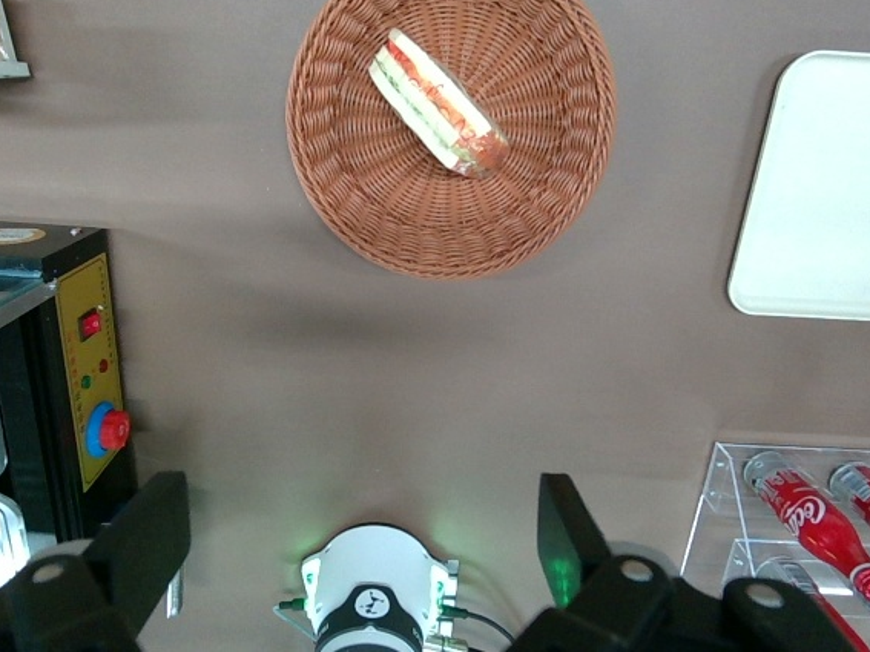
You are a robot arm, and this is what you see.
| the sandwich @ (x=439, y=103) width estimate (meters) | 0.053 |
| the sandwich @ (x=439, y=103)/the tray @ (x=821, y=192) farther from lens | tray |
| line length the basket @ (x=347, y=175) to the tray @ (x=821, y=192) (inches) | 18.9 |
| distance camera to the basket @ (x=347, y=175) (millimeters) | 586 |
